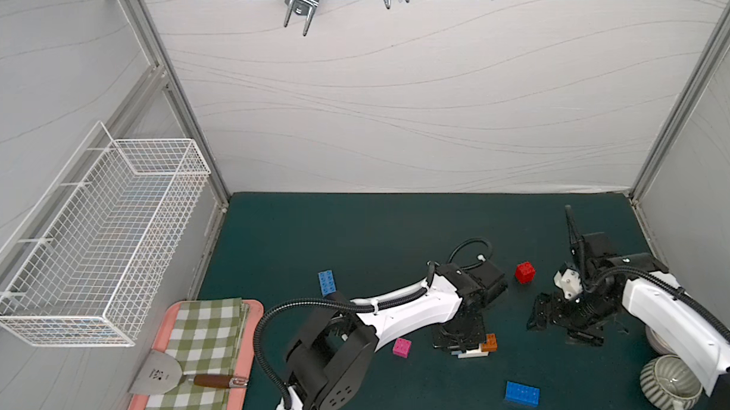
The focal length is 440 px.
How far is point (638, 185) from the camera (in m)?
1.235
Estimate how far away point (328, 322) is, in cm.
53.9
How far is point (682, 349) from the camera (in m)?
0.525
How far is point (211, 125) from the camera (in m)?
1.085
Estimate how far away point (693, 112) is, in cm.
104.0
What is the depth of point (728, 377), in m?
0.444
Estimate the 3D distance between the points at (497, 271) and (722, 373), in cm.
36.5
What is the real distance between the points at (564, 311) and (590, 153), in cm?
57.7
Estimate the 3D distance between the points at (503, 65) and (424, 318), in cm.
64.1
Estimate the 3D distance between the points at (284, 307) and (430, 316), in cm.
21.7
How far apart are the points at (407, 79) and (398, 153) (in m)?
0.215
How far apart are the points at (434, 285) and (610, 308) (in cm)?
28.9
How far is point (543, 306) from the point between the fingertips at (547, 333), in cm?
9.7
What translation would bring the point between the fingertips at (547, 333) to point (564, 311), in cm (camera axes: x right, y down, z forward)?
0.3, -5.8, -8.6
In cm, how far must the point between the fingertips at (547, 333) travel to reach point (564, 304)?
10.5
